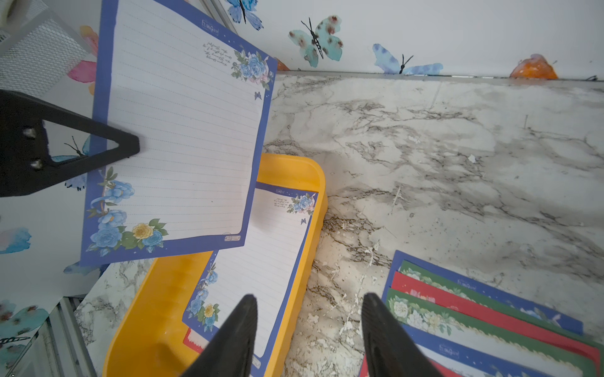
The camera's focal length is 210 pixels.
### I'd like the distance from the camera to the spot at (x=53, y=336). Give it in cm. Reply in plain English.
It's roughly 43.4cm from the lens.

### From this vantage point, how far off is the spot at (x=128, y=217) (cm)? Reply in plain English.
Roughly 18.4cm.

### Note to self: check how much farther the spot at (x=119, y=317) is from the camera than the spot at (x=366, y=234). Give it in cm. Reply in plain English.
The gap is 9.2cm.

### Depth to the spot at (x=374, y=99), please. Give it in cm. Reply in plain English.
It's about 42.2cm away.

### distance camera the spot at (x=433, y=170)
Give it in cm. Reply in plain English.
Somewhere near 31.7cm.

